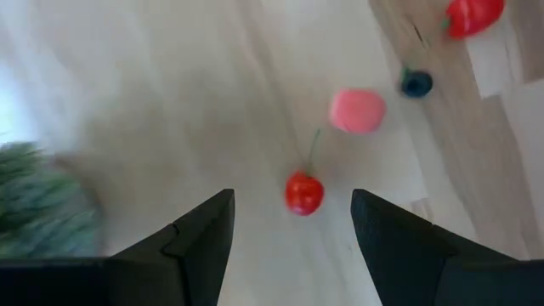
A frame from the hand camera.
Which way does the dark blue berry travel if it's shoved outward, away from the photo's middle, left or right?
right

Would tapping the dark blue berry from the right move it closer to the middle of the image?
yes

